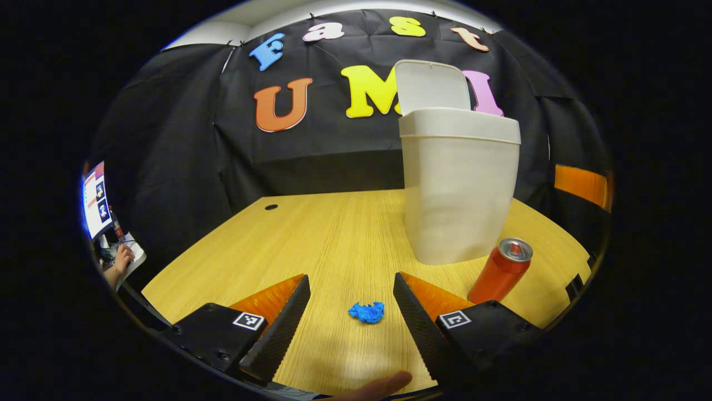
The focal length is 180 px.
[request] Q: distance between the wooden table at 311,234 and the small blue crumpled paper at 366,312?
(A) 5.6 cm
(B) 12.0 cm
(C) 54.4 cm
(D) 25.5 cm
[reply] (D)
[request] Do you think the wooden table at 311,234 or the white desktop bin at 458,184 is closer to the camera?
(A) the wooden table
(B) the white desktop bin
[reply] (B)
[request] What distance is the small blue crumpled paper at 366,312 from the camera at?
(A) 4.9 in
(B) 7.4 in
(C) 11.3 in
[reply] (B)
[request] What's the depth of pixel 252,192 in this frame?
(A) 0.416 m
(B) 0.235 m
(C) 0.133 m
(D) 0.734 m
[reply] (D)
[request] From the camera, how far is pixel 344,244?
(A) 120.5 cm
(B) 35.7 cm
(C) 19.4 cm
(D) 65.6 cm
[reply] (B)
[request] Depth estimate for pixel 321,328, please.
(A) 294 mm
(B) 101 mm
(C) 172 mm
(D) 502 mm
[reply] (C)
